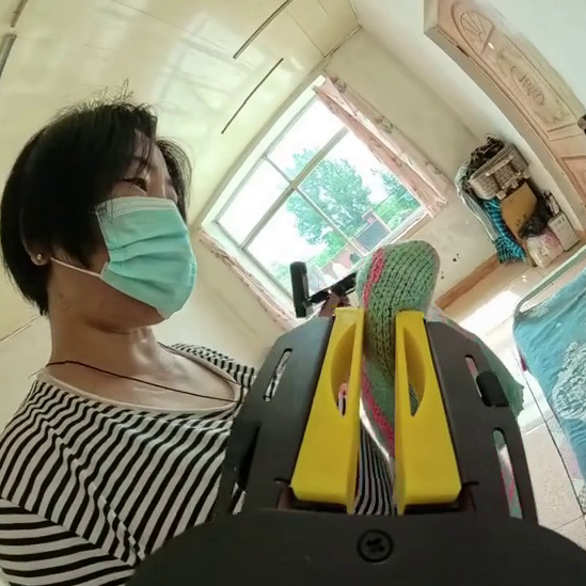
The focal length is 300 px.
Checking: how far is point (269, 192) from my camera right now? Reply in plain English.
14.0 ft.
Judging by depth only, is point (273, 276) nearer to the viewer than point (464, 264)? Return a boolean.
False
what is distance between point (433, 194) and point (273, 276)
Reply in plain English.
I get 8.6 ft.
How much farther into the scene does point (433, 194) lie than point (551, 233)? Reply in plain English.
3.5 ft, approximately.
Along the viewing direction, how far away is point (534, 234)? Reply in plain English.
Around 6.8 ft.
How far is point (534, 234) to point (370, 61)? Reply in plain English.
The distance is about 9.2 ft.
